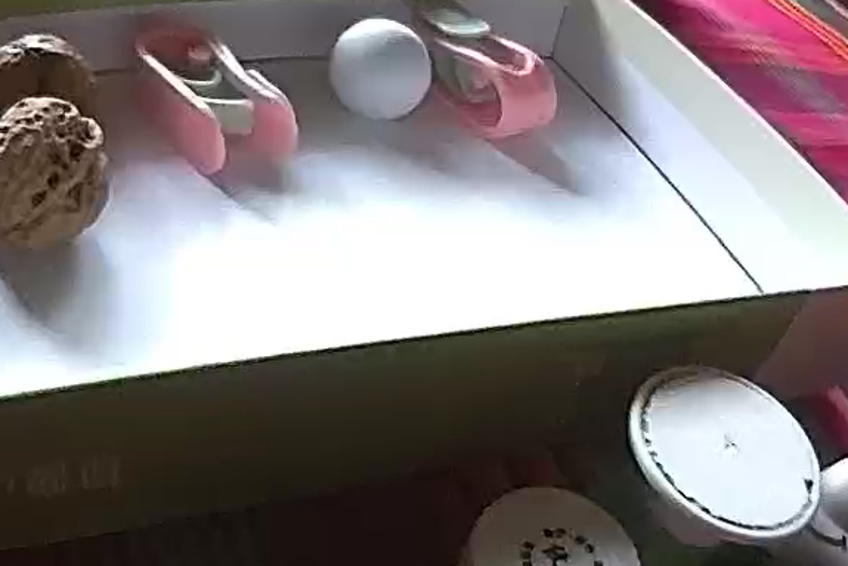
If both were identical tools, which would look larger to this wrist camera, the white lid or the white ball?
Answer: the white lid
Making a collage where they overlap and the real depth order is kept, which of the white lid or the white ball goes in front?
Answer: the white lid
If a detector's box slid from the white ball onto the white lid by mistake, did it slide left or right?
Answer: right
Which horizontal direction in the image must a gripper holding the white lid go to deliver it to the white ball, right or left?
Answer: left
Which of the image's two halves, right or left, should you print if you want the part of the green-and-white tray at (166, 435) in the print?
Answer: left
